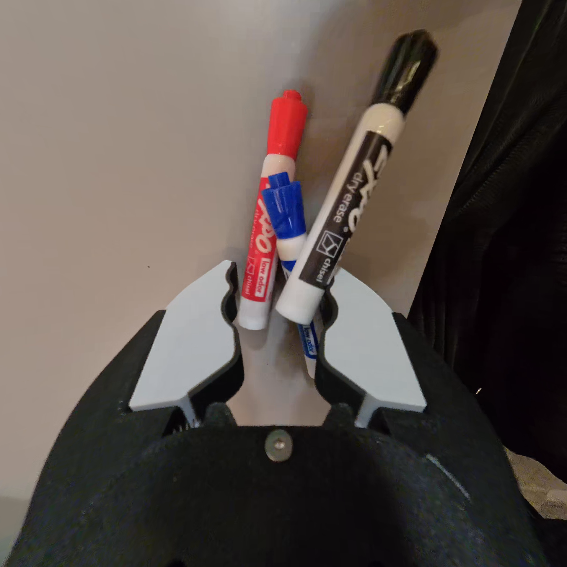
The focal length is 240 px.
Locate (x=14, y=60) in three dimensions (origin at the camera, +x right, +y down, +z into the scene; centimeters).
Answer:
(-12.7, -10.5, 11.2)

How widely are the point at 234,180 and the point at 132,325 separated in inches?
4.34

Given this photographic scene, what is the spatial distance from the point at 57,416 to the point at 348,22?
29.4 cm

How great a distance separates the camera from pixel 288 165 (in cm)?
11.7

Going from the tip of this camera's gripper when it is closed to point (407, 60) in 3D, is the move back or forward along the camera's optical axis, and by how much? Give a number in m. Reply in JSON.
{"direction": "back", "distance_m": 0.058}

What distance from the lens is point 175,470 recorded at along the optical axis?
0.046 metres

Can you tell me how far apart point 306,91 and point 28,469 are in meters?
0.314

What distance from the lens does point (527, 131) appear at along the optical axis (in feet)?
0.617

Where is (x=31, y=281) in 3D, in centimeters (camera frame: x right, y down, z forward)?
(-14.8, -0.1, 14.0)

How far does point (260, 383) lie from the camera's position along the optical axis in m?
0.169

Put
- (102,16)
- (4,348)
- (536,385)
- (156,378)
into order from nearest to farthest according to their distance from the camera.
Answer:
1. (156,378)
2. (102,16)
3. (4,348)
4. (536,385)

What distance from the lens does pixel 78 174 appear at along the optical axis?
12.7 cm

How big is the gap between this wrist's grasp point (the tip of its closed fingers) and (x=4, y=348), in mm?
181

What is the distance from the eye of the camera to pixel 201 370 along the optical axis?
0.229ft

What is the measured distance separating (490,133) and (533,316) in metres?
0.149

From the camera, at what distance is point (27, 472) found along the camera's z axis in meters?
0.176

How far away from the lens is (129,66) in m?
0.115

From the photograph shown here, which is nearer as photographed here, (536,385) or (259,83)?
(259,83)

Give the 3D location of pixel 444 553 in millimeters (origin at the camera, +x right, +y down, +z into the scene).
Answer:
(25, 43, 38)

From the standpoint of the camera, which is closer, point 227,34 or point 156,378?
point 156,378

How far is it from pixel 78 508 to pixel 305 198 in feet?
0.458

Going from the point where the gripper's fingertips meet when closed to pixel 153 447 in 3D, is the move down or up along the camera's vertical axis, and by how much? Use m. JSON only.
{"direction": "down", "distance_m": 0.043}

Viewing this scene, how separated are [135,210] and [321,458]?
0.479 ft

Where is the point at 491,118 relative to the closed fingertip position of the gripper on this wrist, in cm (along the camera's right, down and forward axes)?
(16.6, -12.1, 4.3)

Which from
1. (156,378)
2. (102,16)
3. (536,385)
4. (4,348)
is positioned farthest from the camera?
(536,385)

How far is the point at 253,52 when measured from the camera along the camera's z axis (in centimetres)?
11.7

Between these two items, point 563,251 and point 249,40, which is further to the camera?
point 563,251
